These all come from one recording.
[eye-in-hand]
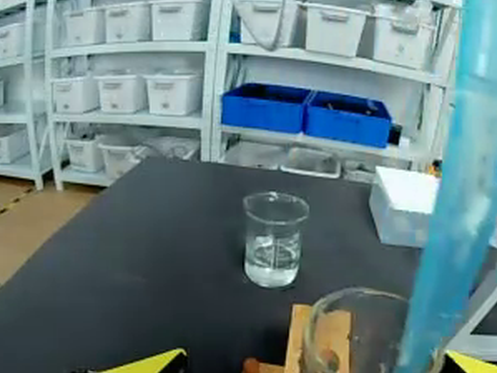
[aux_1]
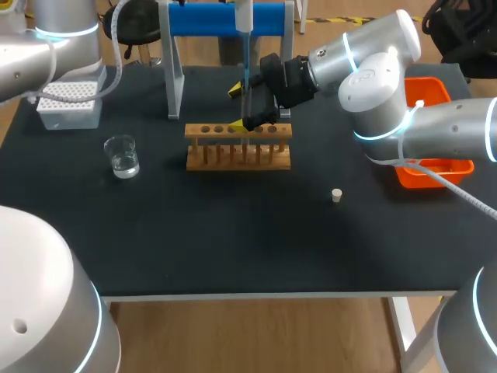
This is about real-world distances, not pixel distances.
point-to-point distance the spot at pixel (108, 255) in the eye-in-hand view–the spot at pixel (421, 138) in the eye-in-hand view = 2.06 m
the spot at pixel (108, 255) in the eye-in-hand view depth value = 0.40 m
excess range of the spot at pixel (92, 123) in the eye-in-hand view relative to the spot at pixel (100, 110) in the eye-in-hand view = 0.35 m
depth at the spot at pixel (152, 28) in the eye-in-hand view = 1.86 m
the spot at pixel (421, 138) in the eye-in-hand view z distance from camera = 2.00 m
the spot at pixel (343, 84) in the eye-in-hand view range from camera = 2.11 m
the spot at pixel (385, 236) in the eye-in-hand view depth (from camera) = 0.44 m
